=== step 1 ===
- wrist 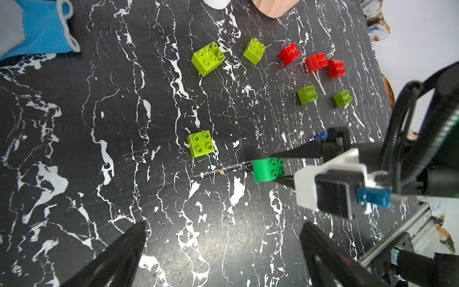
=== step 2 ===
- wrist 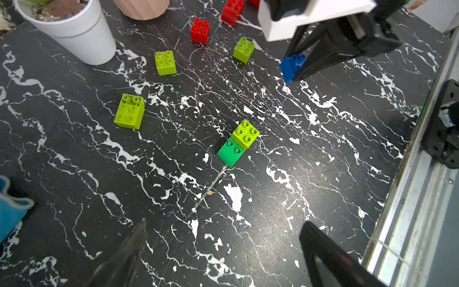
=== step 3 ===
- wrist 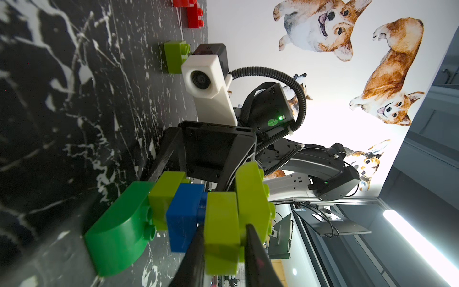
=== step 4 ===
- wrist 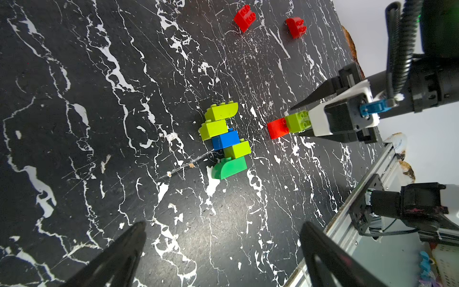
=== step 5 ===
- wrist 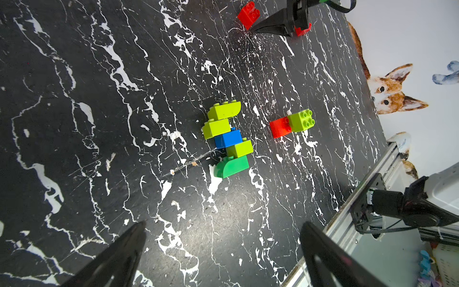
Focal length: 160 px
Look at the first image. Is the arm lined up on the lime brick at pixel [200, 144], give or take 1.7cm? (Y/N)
N.

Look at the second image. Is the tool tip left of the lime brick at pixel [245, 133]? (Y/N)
Y.

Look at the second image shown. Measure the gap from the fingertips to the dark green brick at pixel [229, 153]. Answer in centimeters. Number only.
16

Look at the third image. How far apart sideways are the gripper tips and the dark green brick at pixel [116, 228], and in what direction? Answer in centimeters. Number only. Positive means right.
-6

